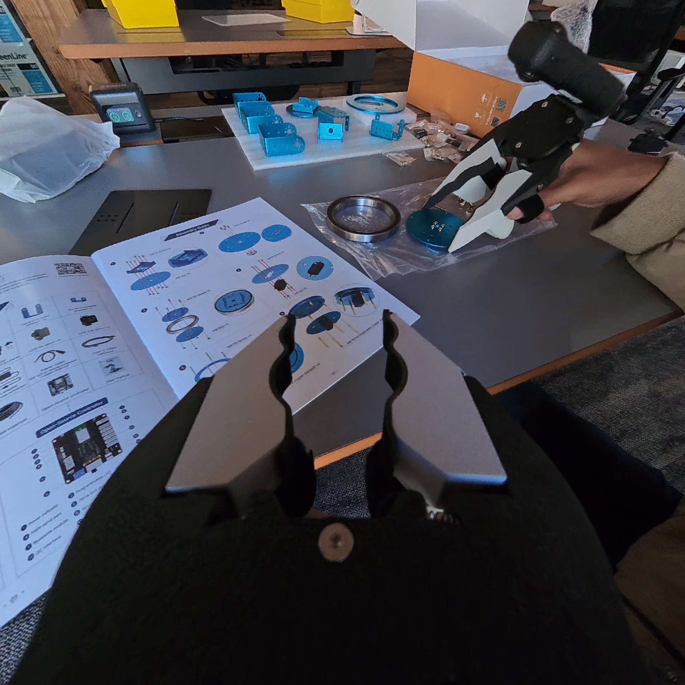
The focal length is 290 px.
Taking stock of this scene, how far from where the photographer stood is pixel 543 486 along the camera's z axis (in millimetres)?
62

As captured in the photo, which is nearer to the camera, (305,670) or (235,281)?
(305,670)

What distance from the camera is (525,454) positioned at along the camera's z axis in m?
0.069

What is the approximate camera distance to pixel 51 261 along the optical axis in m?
0.281

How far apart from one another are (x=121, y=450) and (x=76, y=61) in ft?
8.968

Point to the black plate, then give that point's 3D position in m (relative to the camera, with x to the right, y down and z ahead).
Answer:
[141,215], at (-0.251, -0.159, 0.359)

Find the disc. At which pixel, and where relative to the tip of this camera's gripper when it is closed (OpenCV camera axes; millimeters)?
(426, 226), offset (106, -133, 211)

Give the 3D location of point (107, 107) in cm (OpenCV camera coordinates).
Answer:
(-38.1, -38.2, 46.7)

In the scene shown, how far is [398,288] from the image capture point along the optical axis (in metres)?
0.301

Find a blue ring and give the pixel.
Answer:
[374,103]

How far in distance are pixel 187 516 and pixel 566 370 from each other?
1.476m

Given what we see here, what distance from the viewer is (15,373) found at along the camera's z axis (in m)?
0.206

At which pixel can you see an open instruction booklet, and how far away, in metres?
[185, 296], 0.279 metres

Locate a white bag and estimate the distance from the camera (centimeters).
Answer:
[44,148], 35.8 centimeters

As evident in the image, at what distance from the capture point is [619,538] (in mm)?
316

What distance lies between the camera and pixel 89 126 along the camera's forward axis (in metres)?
0.419

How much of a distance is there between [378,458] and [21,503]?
214 mm

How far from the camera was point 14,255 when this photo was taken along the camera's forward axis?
0.306m

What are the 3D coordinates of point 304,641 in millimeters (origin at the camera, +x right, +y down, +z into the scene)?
(-5, 41, 40)

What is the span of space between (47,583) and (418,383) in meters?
0.210

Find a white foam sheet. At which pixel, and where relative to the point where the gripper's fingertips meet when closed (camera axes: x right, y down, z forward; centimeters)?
(333, 155), offset (-1.5, -29.5, 32.4)

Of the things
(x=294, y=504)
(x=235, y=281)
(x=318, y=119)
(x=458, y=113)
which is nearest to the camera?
(x=294, y=504)

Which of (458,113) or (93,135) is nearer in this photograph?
(93,135)
